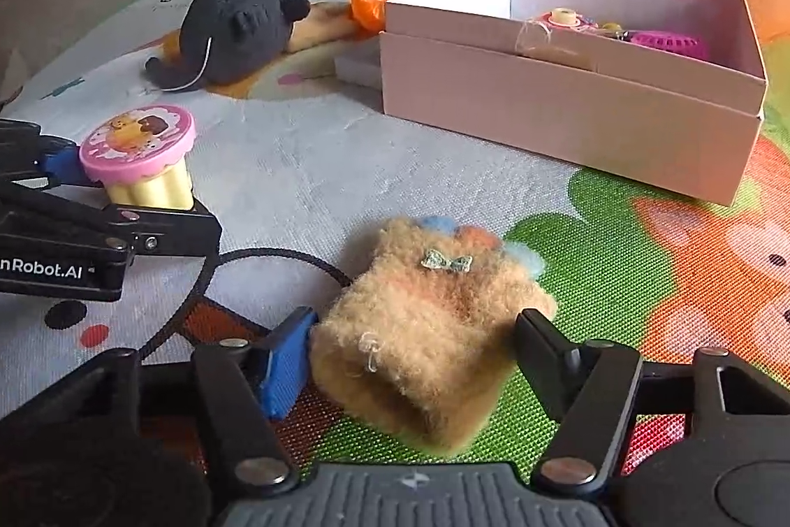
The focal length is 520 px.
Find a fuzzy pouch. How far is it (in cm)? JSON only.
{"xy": [428, 339], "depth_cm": 12.9}
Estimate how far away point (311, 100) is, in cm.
31.5
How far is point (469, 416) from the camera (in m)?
0.119
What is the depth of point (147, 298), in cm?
18.3
